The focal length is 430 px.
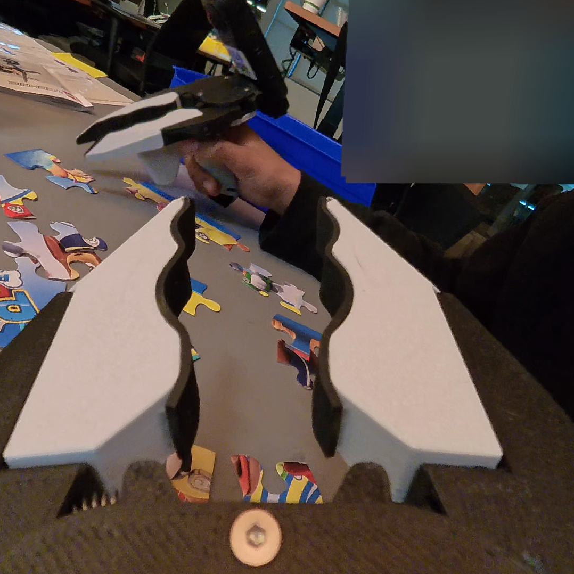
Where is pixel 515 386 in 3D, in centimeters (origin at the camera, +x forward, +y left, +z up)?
(7.8, -3.8, -1.6)

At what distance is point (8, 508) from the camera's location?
0.058 m

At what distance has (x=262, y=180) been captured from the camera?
39.9 centimetres

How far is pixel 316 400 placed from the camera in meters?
0.080

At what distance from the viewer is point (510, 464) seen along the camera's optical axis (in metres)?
0.067

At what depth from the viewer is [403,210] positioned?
2689mm

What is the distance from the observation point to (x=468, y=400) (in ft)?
0.247

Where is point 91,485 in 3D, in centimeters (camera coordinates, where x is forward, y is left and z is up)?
(6.3, 2.8, -2.8)

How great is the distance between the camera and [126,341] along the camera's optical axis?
0.081m

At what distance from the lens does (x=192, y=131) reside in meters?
0.337

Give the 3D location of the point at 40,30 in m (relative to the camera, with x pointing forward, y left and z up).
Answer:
(2.304, 1.470, 1.537)

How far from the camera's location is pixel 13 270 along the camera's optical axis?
9.01 inches
